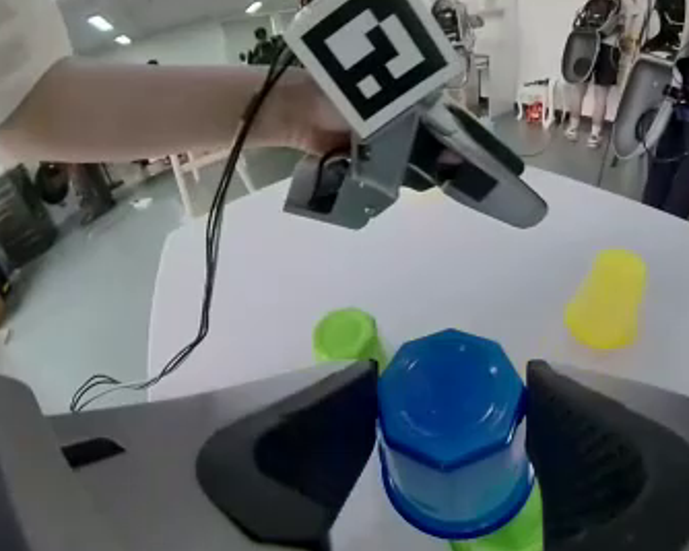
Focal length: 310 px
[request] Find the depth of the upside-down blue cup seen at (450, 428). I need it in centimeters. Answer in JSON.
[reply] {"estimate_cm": 8.8}
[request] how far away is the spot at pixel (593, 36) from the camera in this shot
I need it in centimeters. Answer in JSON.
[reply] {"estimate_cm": 143.2}
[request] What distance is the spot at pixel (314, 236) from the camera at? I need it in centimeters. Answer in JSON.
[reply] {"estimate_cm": 48.8}
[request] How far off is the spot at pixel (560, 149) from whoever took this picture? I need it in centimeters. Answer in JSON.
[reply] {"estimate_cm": 212.0}
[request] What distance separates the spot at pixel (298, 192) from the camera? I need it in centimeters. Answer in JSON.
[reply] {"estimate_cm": 21.1}
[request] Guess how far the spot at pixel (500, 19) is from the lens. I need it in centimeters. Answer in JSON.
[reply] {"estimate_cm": 241.2}
